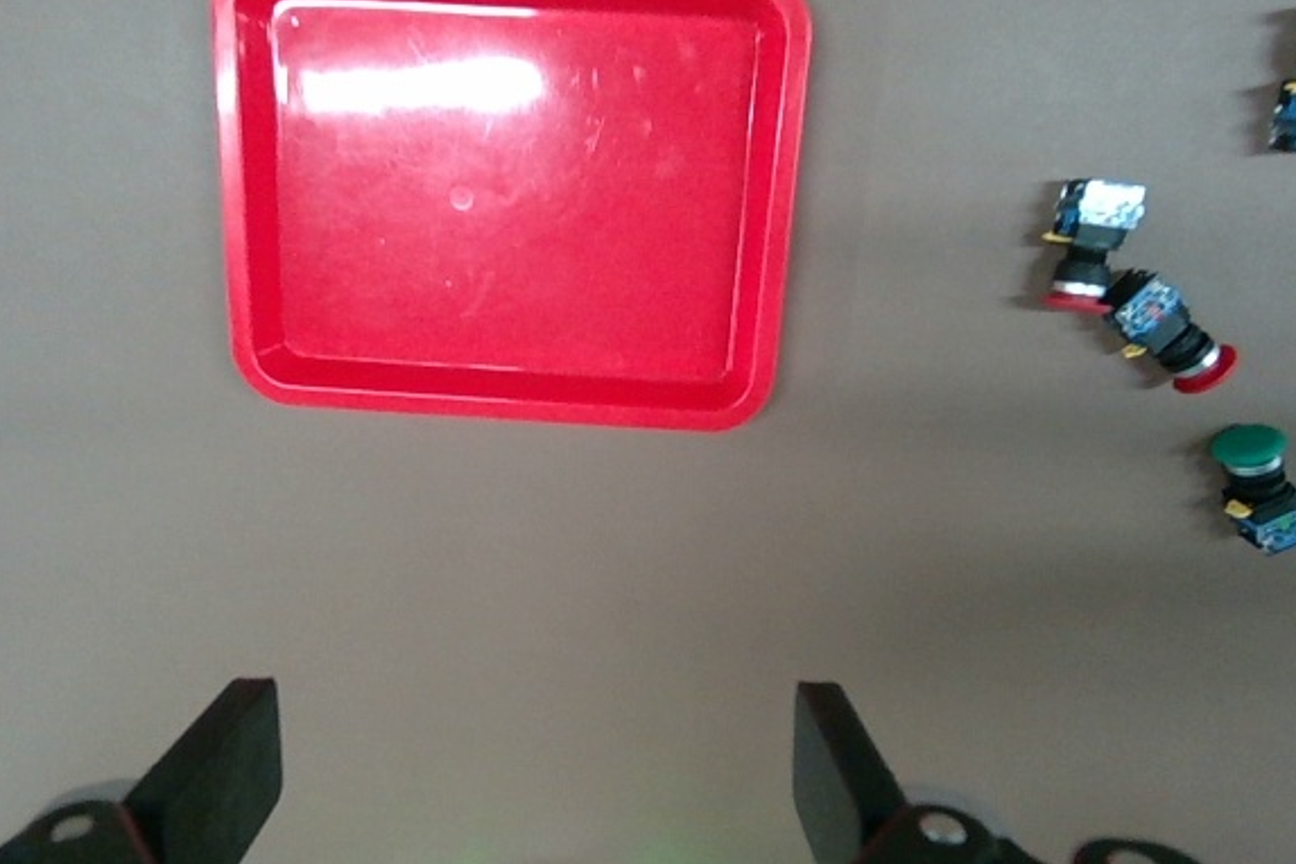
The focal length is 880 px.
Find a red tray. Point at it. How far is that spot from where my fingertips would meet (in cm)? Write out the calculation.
Where the fingertips would meet: at (537, 734), depth ≈ 16.4 cm
Red tray: at (521, 179), depth ≈ 53.2 cm
Forward = object depth − fingertip depth = 53.2 − 16.4 = 36.8 cm
Right of the fingertips ≈ -3.3 cm
Down from the fingertips ≈ -19.8 cm
Straight-line distance = √(forward² + right² + down²) = √(36.8² + (-3.3)² + (-19.8)²) = 41.9 cm
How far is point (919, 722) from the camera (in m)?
0.63
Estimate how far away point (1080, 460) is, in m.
0.57
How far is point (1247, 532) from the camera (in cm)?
55.8
